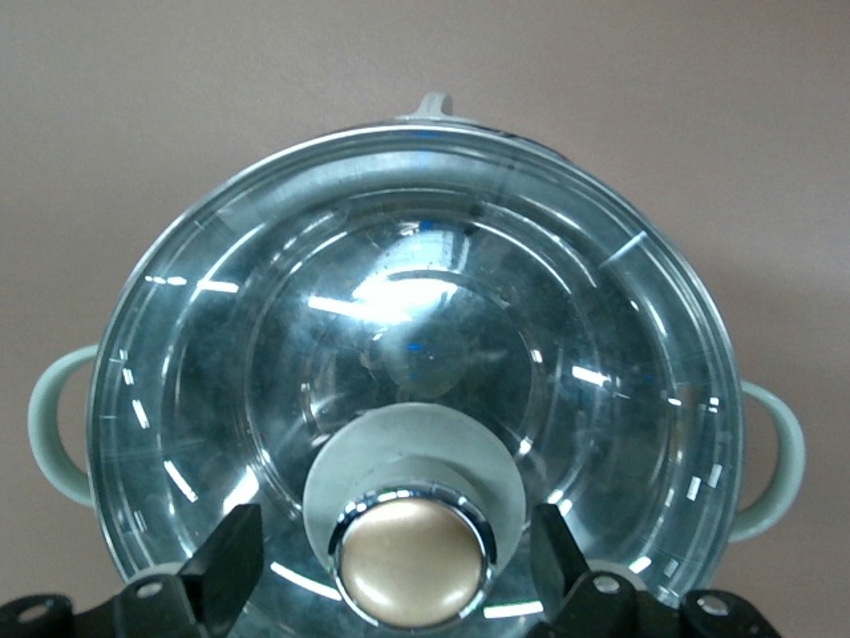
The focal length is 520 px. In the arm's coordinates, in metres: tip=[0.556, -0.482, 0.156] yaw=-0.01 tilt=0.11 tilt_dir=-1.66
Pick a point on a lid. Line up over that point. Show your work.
Lid: pixel (397, 386)
Going straight down, the gripper lands at: (396, 519)
Error right in the image ≈ -0.001 m
Error up in the image ≈ 0.030 m
Image right, in the arm's axes = (cos(yaw), sin(yaw)) = (cos(-0.01), sin(-0.01)) = (1.000, -0.010)
Image up, in the arm's axes = (-sin(yaw), cos(yaw)) = (0.010, 1.000)
Move = error right · image right + error up · image up = -0.001 · (1.000, -0.010) + 0.030 · (0.010, 1.000) = (-0.001, 0.030) m
Target = tip + move = (0.556, -0.482) + (-0.001, 0.030) = (0.555, -0.452) m
Length of the move = √((-0.001)² + 0.030²) = 0.030 m
Lined up already (within 0.02 m)? 0.030 ≥ 0.02, so no
